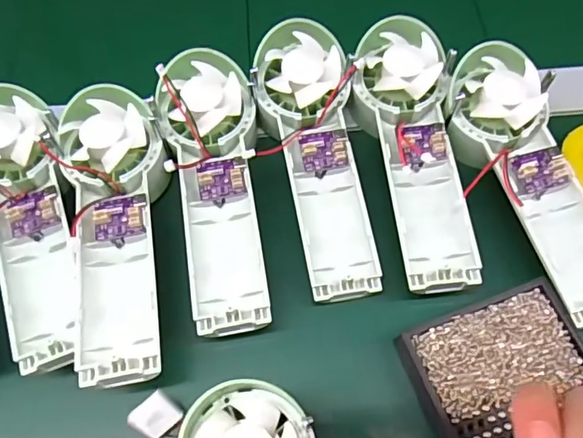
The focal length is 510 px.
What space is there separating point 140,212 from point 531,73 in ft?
0.832

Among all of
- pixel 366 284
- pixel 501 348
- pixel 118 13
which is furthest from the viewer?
pixel 118 13

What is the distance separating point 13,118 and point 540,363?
0.335 meters

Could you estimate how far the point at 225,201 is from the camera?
316mm

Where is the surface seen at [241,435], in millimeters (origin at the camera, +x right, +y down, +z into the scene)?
(-23, 99, 235)

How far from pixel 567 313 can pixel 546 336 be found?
18mm

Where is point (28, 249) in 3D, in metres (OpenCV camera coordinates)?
(-0.157, 0.018, 0.304)

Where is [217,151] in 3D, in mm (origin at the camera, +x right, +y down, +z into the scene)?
(-48, -44, 333)

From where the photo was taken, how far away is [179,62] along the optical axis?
1.079ft

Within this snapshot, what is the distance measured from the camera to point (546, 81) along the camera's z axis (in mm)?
322

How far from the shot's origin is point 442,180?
316 mm

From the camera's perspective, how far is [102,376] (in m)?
0.257

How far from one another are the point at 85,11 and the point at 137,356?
67.1 centimetres

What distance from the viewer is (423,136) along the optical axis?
324mm

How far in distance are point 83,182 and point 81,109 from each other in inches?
1.87

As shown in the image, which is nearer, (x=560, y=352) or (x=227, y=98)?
(x=560, y=352)

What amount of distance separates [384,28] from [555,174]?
5.53 inches

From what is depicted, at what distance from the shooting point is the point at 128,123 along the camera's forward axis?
311mm

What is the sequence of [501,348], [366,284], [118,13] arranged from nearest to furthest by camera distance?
[501,348] → [366,284] → [118,13]

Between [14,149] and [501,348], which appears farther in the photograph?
[14,149]

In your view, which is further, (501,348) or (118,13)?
(118,13)

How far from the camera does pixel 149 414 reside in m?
0.270

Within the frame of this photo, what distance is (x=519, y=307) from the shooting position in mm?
281
